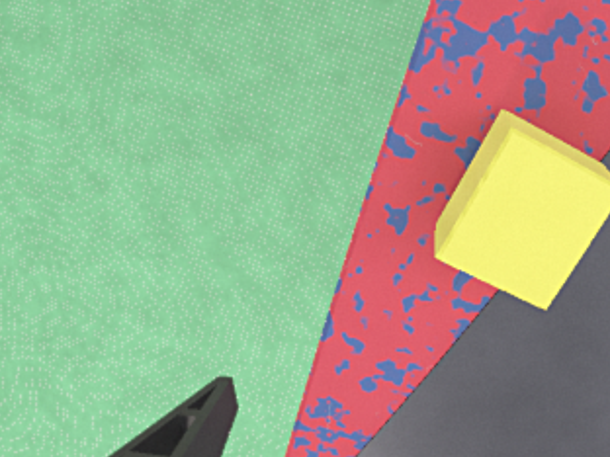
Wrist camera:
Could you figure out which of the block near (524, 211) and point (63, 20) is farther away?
Point (63, 20) is more distant.
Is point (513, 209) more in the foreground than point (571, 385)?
Yes.
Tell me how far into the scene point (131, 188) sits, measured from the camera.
Roughly 124.2 centimeters from the viewpoint.
